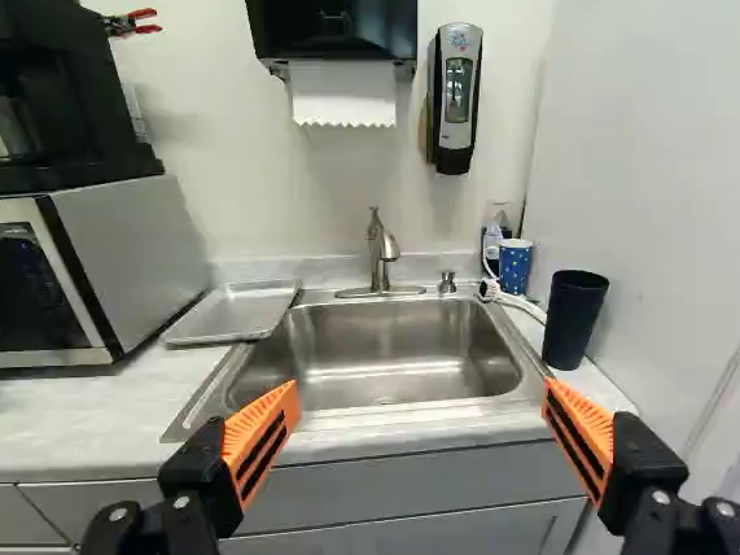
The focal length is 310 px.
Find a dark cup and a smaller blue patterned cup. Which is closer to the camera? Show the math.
Dark cup: pixel (577, 291), depth ≈ 49.5 cm
Smaller blue patterned cup: pixel (516, 250), depth ≈ 80.2 cm
Depths: 49.5 < 80.2
Answer: dark cup
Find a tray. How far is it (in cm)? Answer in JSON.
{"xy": [237, 313], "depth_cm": 77.7}
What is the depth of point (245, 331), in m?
0.671
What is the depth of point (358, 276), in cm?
95.7
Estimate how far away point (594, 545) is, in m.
0.594
